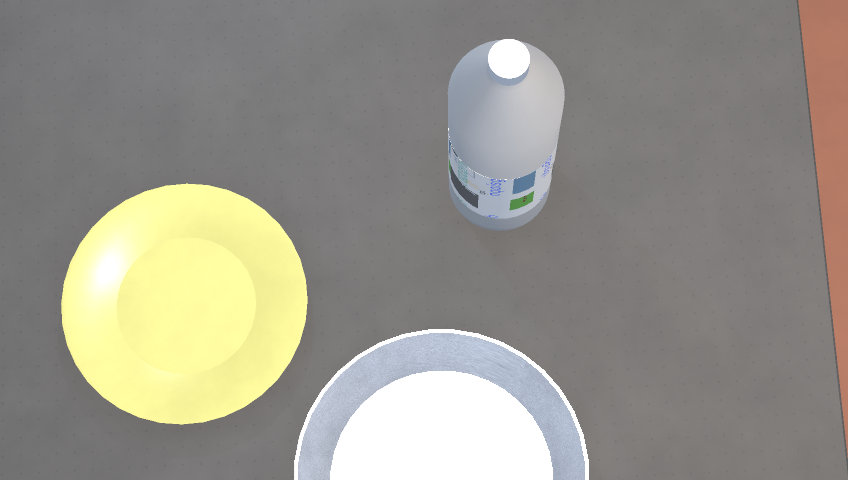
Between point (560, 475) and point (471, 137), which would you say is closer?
point (471, 137)

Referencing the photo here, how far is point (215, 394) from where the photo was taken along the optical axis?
162.6 cm

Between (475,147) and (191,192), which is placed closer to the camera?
(475,147)

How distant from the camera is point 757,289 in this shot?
1.654m

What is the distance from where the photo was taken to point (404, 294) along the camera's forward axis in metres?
1.657

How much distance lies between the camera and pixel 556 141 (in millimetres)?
1516

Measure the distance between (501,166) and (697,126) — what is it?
10.87 inches

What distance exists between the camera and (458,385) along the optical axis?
5.356 feet

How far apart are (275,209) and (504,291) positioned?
211 millimetres

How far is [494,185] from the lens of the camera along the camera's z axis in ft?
5.045

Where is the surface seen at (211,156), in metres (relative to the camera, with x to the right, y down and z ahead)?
(-0.186, -0.073, 1.691)

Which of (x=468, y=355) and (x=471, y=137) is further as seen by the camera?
(x=468, y=355)

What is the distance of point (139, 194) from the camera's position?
1667mm

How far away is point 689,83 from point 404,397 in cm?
37.5

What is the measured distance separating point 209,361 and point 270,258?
4.01 inches

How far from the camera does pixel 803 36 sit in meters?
2.543

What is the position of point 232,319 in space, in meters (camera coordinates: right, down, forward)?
(-0.163, 0.068, 1.650)
